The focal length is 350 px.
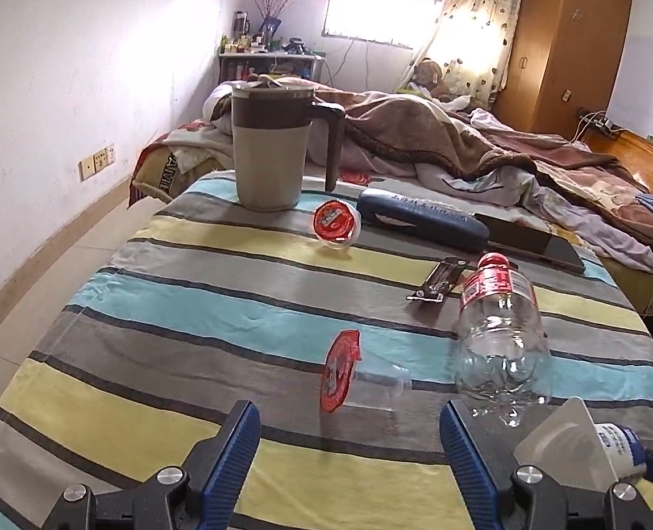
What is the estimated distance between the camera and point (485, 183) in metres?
0.806

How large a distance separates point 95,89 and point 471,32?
259.8 centimetres

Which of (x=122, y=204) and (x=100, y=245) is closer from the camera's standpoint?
(x=100, y=245)

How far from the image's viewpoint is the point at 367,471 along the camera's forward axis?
15.3 cm

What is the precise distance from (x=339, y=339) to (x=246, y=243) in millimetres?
159

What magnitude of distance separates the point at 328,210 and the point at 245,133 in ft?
0.385

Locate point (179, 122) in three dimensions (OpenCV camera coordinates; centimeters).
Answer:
(-92.0, -91.4, 192.6)

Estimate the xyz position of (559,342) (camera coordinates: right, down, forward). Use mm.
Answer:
(203, 62, 250)

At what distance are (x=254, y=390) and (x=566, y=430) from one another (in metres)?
0.172

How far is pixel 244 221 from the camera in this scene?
0.349 m

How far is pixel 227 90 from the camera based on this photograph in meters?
1.013

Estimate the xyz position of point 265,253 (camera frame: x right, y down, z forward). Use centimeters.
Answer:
(-5.4, -1.1, 30.4)

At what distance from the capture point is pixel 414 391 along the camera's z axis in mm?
198

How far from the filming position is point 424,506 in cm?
13.6

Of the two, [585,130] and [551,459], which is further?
[585,130]

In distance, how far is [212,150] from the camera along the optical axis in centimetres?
77.1

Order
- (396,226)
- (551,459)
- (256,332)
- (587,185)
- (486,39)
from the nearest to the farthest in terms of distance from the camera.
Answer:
(551,459) → (256,332) → (396,226) → (587,185) → (486,39)

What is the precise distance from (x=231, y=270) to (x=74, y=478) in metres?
0.195

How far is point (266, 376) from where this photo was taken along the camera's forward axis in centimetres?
19.6

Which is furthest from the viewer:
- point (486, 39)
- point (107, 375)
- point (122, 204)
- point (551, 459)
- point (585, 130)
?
point (486, 39)

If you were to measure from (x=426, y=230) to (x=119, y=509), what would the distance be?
34.9cm

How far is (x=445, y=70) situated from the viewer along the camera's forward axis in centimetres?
241.8

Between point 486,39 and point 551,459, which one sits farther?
point 486,39
